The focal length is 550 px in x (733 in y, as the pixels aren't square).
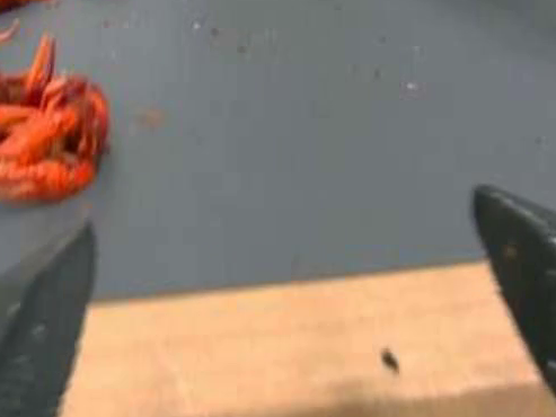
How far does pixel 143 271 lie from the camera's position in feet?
0.608

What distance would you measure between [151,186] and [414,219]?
0.104m

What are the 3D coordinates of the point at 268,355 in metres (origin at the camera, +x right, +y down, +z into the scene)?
(-0.003, 0.032, 0.159)

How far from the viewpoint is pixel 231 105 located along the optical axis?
283 mm

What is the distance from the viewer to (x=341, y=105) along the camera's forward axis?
0.927 ft

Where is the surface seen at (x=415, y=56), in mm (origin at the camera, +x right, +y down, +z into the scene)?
(81, -68, 334)

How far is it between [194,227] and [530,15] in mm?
305

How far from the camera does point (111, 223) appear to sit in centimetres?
20.5

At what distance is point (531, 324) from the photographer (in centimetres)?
11.2

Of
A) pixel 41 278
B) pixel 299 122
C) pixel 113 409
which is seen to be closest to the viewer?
pixel 41 278

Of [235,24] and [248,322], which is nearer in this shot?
[248,322]

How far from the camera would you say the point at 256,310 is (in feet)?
0.566

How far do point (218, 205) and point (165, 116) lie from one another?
0.248 feet

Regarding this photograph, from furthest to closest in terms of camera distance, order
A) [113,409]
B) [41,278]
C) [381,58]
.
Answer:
[381,58] > [113,409] > [41,278]

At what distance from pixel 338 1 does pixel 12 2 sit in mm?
259

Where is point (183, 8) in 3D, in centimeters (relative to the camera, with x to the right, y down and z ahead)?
(-7.3, -11.5, 41.5)

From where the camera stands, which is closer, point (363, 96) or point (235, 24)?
point (363, 96)

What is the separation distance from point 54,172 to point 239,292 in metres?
0.087

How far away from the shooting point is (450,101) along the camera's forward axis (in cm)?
28.7

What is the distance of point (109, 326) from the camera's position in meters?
0.166

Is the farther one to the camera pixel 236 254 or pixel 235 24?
pixel 235 24

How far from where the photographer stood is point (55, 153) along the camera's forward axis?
0.217m

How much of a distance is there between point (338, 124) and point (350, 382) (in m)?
0.132
